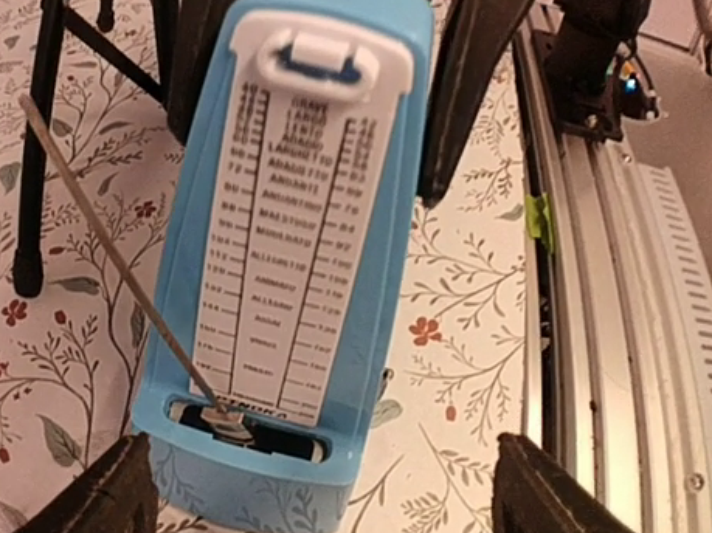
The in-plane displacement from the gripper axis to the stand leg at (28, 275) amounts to 16.2 centimetres to the left and 6.1 centimetres down.
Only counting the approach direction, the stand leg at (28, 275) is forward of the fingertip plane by 15.1 centimetres.
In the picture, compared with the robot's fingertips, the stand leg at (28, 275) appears higher.
